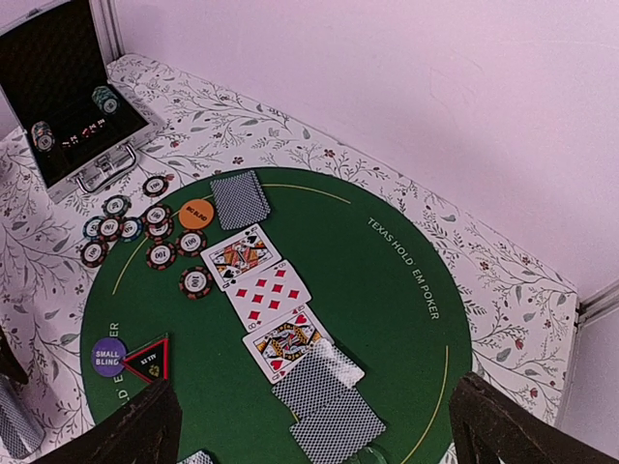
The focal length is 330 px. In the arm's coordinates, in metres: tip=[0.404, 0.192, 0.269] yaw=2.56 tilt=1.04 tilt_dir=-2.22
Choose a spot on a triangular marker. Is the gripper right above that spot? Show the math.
Triangular marker: at (147, 362)
Going straight down, the gripper lands at: (285, 419)
Offset right in the picture: about -0.154 m
Offset up in the picture: about 0.049 m
Picture right, in the arm's axes = (cos(yaw), sin(yaw)) = (cos(2.56), sin(2.56)) = (-0.836, 0.549)
Picture up, in the arm's axes = (-sin(yaw), cos(yaw)) = (-0.549, -0.836)
Move = offset right * picture right + offset up * picture up = -0.154 * (-0.836, 0.549) + 0.049 * (-0.549, -0.836) = (0.102, -0.126) m
Goal = tip + move = (0.404, 0.192) + (0.102, -0.126) = (0.506, 0.066) m
Distance to move = sqrt(0.102^2 + (-0.126)^2) = 0.162 m
Lined up (within 0.02 m)? 0.162 >= 0.02, so no
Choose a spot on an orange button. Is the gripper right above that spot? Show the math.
Orange button: at (196, 215)
Going straight down, the gripper lands at: (285, 419)
Offset right in the picture: about -0.125 m
Offset up in the picture: about 0.247 m
Picture right, in the arm's axes = (cos(yaw), sin(yaw)) = (cos(2.56), sin(2.56)) = (-0.836, 0.549)
Picture up, in the arm's axes = (-sin(yaw), cos(yaw)) = (-0.549, -0.836)
Move = offset right * picture right + offset up * picture up = -0.125 * (-0.836, 0.549) + 0.247 * (-0.549, -0.836) = (-0.031, -0.275) m
Goal = tip + move = (0.404, 0.192) + (-0.031, -0.275) = (0.373, -0.083) m
Distance to move = sqrt((-0.031)^2 + (-0.275)^2) = 0.277 m
Lined up (within 0.02 m)? 0.277 >= 0.02, so no
